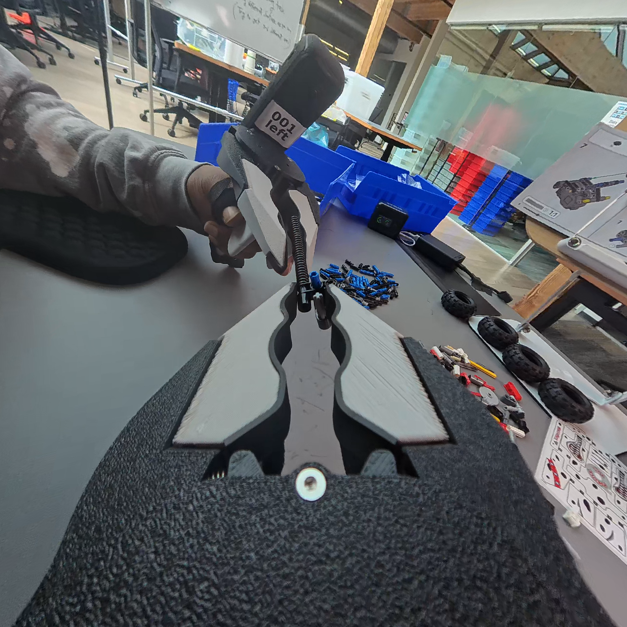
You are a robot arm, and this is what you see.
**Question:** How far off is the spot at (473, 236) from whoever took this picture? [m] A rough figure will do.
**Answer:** Around 4.08 meters.

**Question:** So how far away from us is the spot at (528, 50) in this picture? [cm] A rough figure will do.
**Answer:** 359 centimeters.

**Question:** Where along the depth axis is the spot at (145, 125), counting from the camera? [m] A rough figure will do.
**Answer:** 2.66 meters from the camera.

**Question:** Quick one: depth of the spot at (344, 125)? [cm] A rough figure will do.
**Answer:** Depth: 263 centimeters.

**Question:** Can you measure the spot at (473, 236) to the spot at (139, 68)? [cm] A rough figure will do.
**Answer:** Close to 547 centimeters.

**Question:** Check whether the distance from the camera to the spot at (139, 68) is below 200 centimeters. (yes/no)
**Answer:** no

